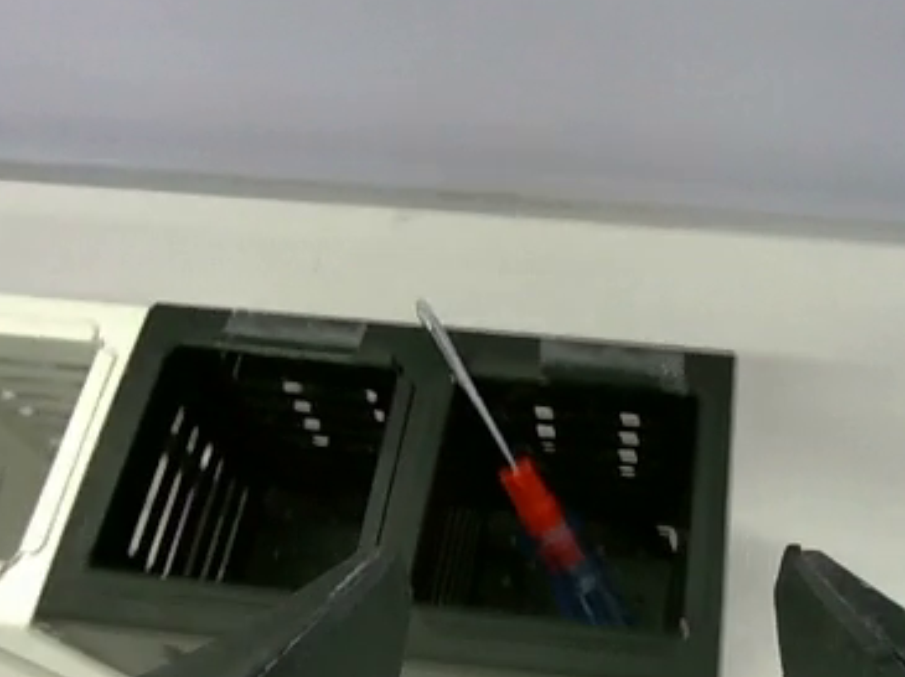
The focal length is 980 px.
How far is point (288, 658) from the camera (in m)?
0.098
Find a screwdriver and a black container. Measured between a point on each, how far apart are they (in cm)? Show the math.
Screwdriver: pixel (586, 598), depth ≈ 31.0 cm
Black container: pixel (273, 447), depth ≈ 36.2 cm
Offset across the image ≈ 12.5 cm
Depth offset = 36.2 − 31.0 = 5.2 cm
Distance = √(offset across the image² + depth offset²) = √(12.5² + 5.2²) = 13.5 cm
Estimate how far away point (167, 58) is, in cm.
45.7
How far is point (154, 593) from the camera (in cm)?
26.9
